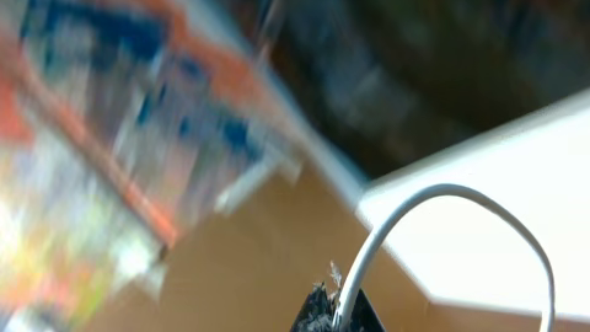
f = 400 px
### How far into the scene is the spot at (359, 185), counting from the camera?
Approximately 1148 millimetres

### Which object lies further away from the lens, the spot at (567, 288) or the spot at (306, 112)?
The spot at (306, 112)

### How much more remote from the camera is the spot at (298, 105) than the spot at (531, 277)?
Approximately 463 millimetres

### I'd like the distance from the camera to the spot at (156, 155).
Approximately 1053 millimetres

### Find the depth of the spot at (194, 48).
Approximately 1150 millimetres

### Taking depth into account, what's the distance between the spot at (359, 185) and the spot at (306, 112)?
Approximately 262 millimetres

